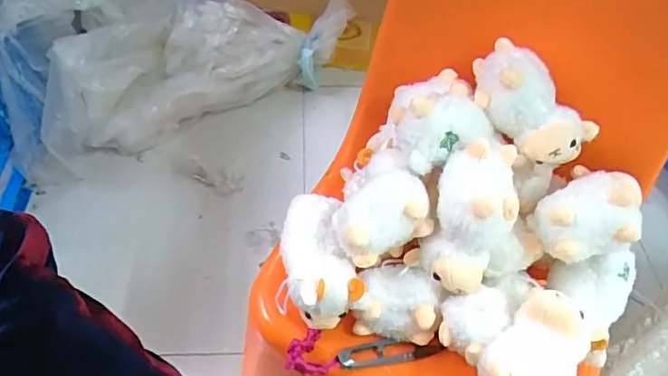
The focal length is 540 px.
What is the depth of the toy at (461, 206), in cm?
46.9
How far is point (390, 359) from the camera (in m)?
0.476
